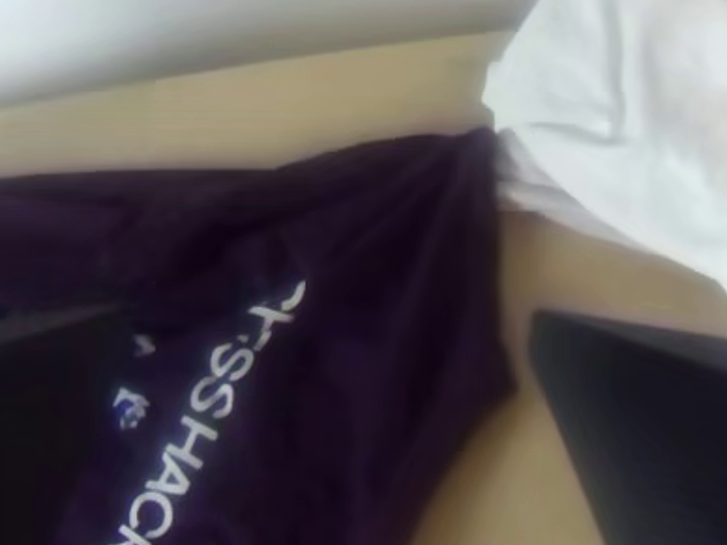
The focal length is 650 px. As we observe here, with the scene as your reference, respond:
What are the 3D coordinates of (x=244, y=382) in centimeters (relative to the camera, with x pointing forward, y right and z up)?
(33.9, -6.3, -6.0)

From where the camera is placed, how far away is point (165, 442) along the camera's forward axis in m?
0.333

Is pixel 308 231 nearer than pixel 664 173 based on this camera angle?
No

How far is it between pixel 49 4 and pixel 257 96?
0.443 metres

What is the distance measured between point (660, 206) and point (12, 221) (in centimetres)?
47.3

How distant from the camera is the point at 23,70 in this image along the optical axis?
0.823 metres

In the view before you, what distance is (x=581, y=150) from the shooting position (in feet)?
1.060

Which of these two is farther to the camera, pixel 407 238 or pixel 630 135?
pixel 407 238

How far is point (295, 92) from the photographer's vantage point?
491 millimetres

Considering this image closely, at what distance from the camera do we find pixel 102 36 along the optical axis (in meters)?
0.755

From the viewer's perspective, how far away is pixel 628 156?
0.307m

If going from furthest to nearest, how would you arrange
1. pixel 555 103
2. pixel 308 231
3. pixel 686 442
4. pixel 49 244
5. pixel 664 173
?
pixel 49 244 > pixel 308 231 > pixel 555 103 > pixel 664 173 > pixel 686 442

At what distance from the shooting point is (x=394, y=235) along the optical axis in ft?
1.190

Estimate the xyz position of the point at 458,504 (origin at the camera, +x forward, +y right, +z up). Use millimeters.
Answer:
(291, 45, -112)

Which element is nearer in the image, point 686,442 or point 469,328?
point 686,442

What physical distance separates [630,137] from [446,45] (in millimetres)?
214

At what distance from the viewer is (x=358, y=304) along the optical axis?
348 millimetres

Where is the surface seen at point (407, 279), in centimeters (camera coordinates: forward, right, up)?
(34.9, 2.4, -0.4)

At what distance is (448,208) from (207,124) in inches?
9.17

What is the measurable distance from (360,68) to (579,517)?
36.5 cm

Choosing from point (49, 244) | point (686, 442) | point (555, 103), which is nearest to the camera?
point (686, 442)

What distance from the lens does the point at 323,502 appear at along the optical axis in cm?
29.4

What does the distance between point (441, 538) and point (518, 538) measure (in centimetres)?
3.5
